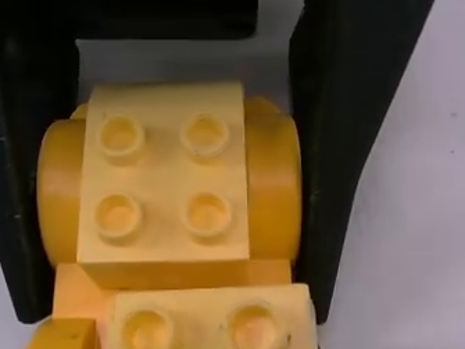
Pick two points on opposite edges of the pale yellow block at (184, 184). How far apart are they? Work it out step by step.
Real span ≈ 2.9 cm
Edges: (80, 188), (245, 183)
Span in the image = √((245 - 80)² + (188 - 183)²) = 165 px
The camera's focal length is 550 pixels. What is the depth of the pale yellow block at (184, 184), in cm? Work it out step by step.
Distance from the camera = focal length · real span / span in the image = 550 · 2.9 / 165 = 9.7 cm
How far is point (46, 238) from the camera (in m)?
0.102
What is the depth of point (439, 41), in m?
0.160
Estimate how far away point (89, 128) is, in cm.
9.9
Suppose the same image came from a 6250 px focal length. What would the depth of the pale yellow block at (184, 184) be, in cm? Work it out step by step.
Distance from the camera = focal length · real span / span in the image = 6250 · 2.9 / 165 = 109.8 cm
